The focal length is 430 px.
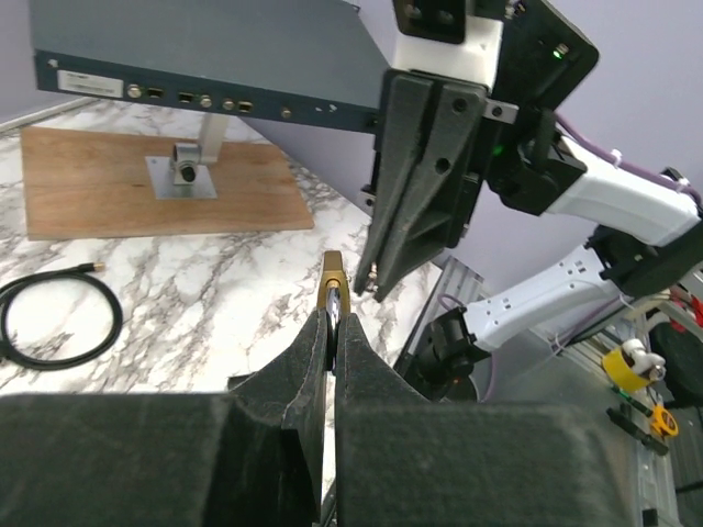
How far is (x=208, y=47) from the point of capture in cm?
46.6

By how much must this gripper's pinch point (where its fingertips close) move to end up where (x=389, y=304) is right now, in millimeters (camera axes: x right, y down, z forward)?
(71, 47, 647)

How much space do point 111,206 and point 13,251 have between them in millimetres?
139

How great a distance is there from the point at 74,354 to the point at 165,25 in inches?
15.48

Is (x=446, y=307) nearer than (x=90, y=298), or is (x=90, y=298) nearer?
(x=90, y=298)

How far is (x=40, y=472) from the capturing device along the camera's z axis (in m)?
0.031

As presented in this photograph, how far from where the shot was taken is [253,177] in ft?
2.686

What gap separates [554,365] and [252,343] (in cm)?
63.2

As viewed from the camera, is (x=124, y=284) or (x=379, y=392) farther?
(x=124, y=284)

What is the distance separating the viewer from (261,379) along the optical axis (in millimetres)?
88

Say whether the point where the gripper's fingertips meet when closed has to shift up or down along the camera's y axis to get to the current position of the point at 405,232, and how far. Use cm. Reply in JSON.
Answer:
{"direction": "up", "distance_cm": 3.9}

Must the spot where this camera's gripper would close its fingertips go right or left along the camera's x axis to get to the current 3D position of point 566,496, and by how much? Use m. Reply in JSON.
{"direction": "right", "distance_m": 0.021}

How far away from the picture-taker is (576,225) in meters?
0.798

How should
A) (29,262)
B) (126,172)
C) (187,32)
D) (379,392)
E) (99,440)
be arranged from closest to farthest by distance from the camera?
(99,440) → (379,392) → (187,32) → (29,262) → (126,172)

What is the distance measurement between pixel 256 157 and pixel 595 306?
2.432 ft

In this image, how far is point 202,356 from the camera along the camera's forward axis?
0.585 meters

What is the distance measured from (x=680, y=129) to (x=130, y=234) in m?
0.845

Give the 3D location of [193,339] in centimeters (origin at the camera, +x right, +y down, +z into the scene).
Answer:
(-22.2, 9.8, 59.4)

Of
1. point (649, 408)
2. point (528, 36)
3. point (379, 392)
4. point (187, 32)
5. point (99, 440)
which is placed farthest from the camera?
point (649, 408)

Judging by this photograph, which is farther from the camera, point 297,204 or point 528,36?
point 297,204

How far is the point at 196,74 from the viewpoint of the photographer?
1.414 feet

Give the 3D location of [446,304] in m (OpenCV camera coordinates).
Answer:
(0.183, 0.071, 0.857)

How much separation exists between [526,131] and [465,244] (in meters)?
0.610

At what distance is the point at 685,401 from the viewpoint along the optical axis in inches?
59.15

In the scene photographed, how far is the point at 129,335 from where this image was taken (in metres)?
0.558

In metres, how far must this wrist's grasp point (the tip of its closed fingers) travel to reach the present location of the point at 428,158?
0.128

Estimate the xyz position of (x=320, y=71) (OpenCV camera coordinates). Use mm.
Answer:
(-44, -251, 545)
